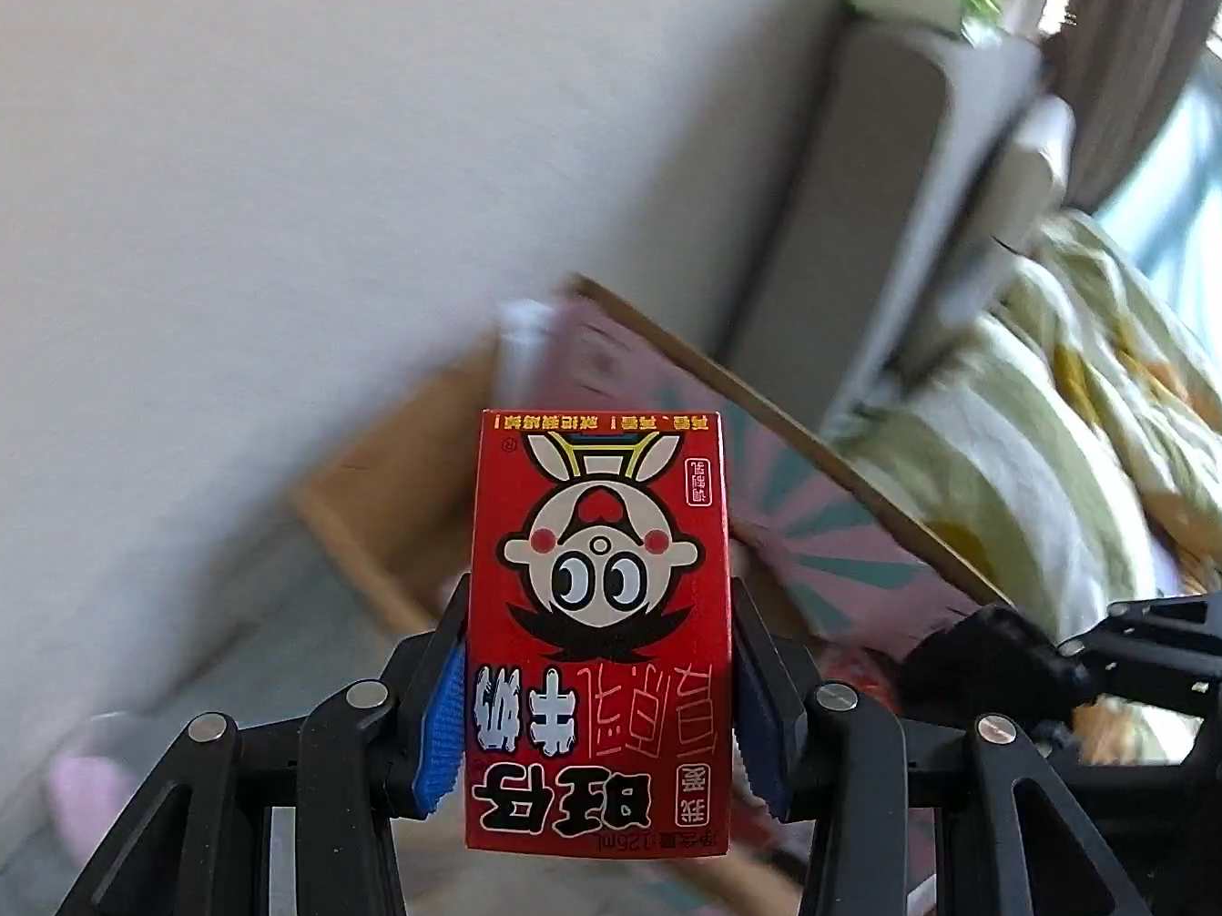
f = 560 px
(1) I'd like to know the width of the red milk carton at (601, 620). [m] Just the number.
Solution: 0.049
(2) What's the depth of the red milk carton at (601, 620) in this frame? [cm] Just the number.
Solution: 10.0
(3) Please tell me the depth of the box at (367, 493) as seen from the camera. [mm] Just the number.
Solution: 255
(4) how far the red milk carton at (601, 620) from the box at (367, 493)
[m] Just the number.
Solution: 0.193
